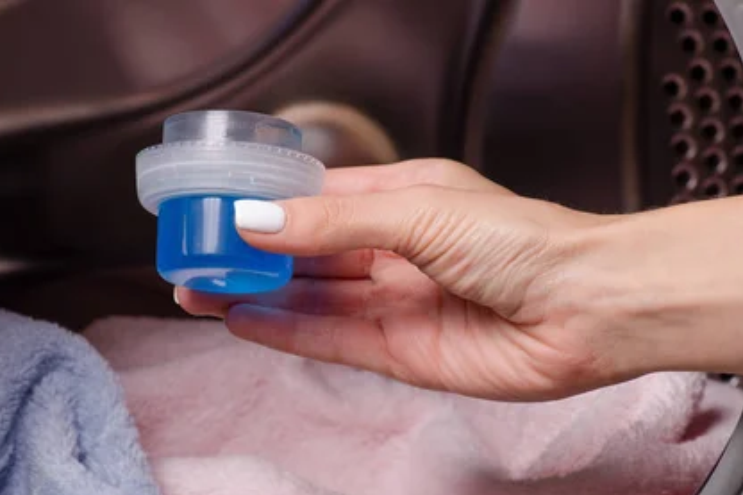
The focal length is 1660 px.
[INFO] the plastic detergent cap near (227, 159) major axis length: 2.5 inches
